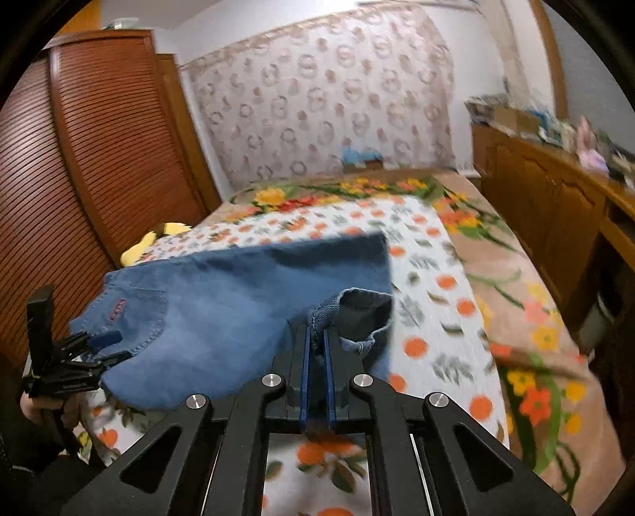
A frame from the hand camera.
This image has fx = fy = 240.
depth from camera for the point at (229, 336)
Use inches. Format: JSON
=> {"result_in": 9.0}
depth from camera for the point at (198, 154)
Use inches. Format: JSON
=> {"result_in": 73.6}
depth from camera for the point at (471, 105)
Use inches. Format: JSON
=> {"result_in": 53.2}
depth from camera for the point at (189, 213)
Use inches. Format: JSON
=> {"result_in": 50.9}
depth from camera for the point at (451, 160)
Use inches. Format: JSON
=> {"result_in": 67.4}
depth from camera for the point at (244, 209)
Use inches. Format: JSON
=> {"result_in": 50.5}
